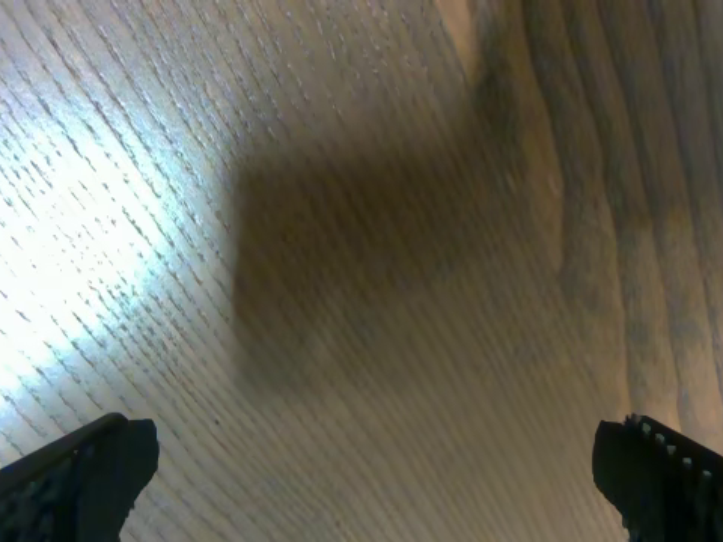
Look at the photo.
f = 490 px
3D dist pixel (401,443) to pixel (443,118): 0.100 m
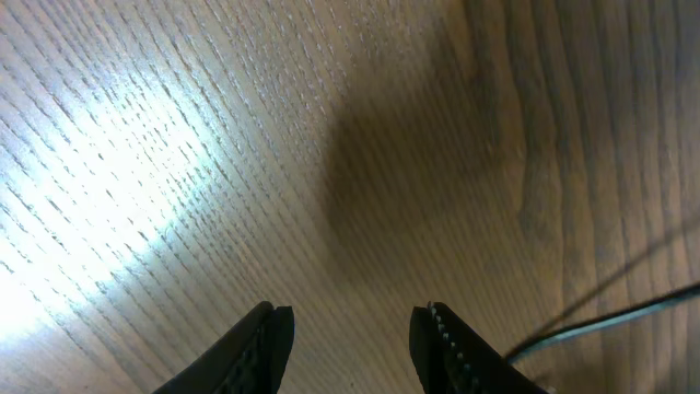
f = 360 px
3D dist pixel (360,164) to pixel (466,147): 0.041 m
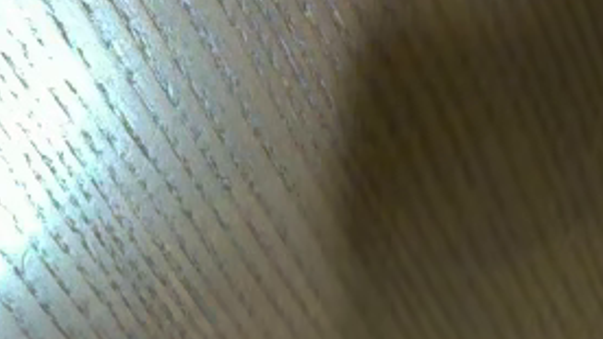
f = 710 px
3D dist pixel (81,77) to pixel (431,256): 0.071 m
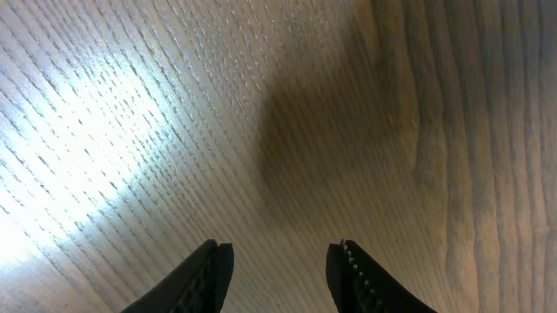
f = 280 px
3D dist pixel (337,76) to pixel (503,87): 0.086 m
